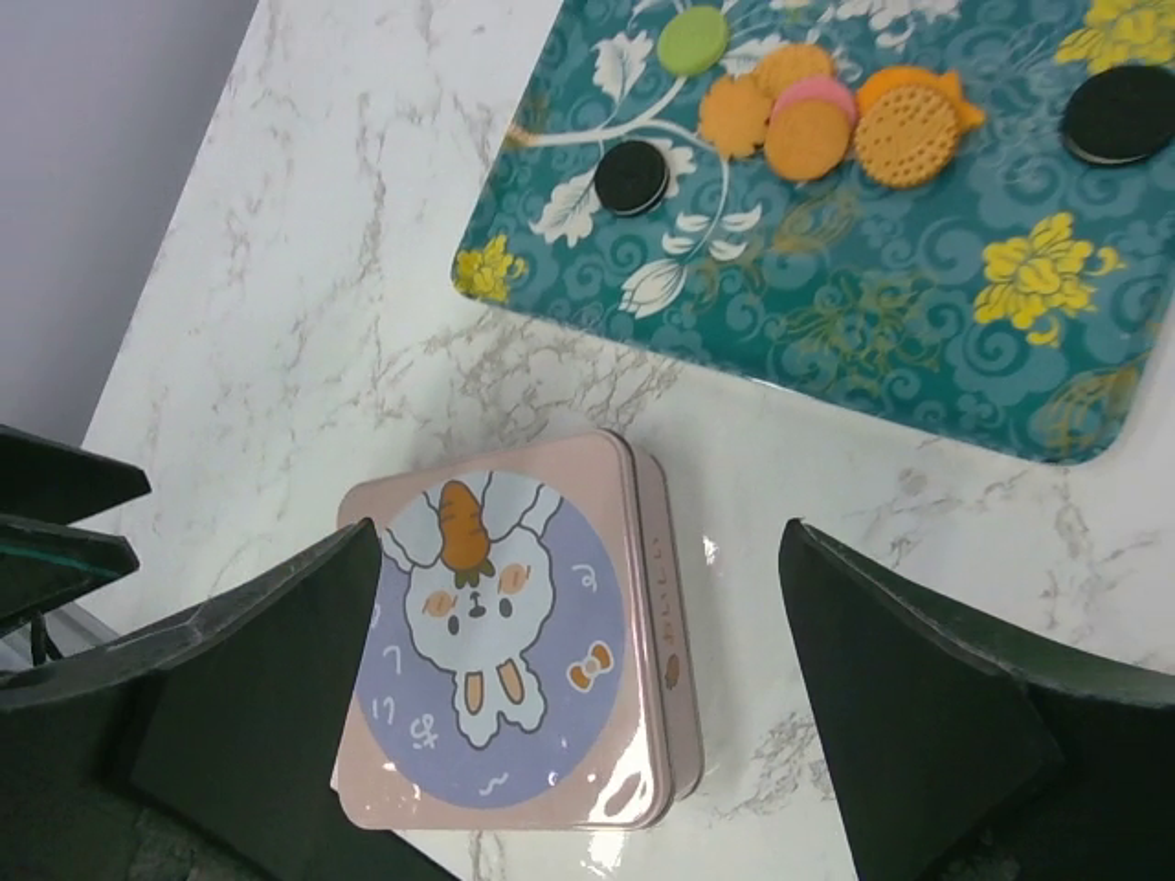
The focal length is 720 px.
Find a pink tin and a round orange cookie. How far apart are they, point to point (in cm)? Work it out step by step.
Pink tin: at (524, 698), depth ≈ 33.7 cm
Round orange cookie: at (907, 136), depth ≈ 35.2 cm
Offset in the image plane ≈ 33.1 cm
Depth offset = 35.2 − 33.7 = 1.5 cm
Straight-line distance = √(offset in the image plane² + depth offset²) = √(33.1² + 1.5²) = 33.1 cm
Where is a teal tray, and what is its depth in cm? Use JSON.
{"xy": [984, 303], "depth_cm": 33.9}
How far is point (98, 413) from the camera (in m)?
0.65
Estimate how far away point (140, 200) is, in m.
0.70
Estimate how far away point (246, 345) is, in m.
0.57
